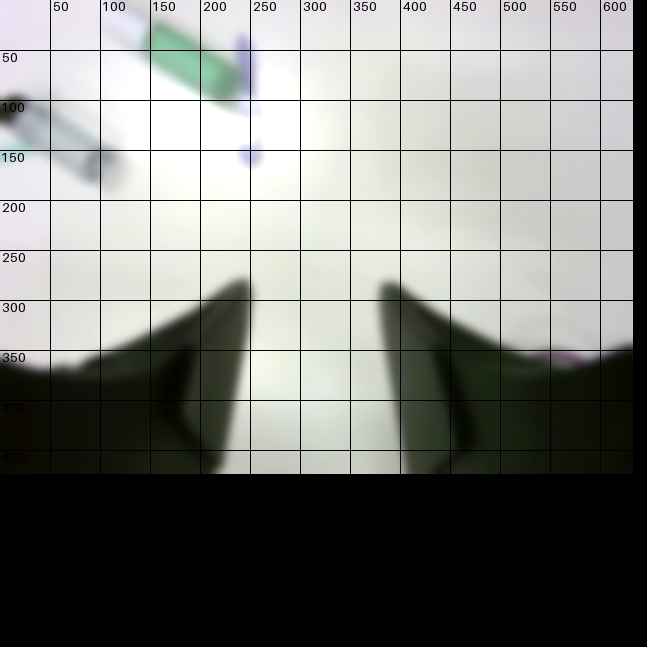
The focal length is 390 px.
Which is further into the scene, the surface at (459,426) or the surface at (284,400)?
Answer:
the surface at (284,400)
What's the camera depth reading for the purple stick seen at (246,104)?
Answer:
31.2 cm
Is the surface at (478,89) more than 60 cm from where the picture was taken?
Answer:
no
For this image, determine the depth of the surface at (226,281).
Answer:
31.8 cm
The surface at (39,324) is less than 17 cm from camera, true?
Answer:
no
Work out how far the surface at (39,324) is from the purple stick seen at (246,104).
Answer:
26.6 cm
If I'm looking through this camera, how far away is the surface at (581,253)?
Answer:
28.3 cm
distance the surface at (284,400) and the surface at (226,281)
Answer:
10.6 cm
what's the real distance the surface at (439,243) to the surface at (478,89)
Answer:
12.0 cm
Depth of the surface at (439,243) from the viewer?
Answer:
29.6 cm
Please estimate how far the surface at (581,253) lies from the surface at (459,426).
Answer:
27.8 cm
